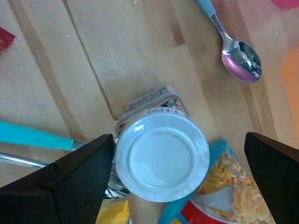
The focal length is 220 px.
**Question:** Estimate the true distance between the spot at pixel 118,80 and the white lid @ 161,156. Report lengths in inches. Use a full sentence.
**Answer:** The estimated distance from the white lid @ 161,156 to the spot at pixel 118,80 is 4.6 inches.

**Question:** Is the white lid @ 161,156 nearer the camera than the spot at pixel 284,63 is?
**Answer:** Yes

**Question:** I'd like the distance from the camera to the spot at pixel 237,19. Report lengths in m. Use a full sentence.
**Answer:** The range from the camera to the spot at pixel 237,19 is 0.188 meters.

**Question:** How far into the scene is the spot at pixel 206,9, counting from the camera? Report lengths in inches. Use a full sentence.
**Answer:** The spot at pixel 206,9 appears at a camera distance of 7.1 inches.

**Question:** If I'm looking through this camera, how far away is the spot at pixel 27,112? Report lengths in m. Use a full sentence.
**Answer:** Seen from the camera, the spot at pixel 27,112 lies at a depth of 0.209 meters.

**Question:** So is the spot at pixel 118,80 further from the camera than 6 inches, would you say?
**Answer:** Yes

